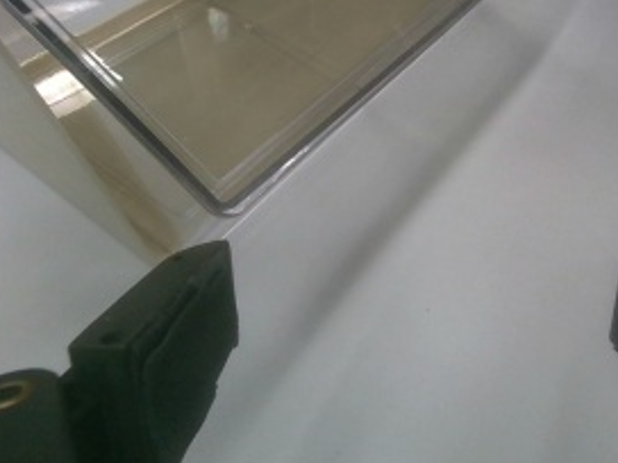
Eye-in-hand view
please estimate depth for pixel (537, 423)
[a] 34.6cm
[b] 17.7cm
[b]
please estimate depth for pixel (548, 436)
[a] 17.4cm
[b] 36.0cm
[a]
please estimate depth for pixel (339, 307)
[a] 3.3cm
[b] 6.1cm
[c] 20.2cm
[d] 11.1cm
[c]
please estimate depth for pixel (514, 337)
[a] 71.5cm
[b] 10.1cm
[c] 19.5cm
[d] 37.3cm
[c]
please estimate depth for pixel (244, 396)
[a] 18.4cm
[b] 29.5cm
[a]
